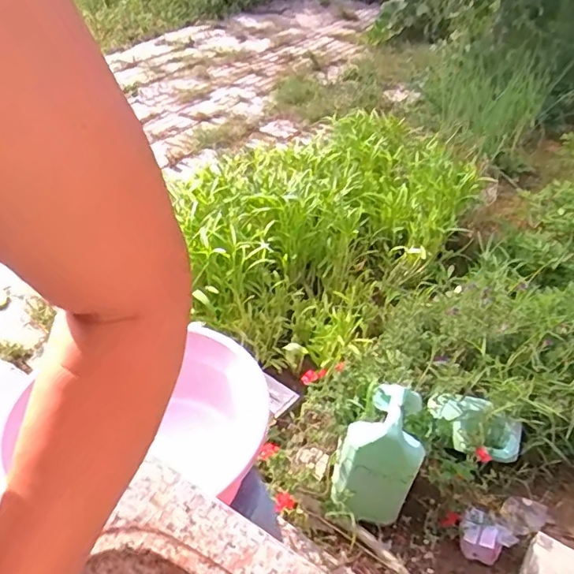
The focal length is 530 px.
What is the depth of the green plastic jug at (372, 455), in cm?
121.8
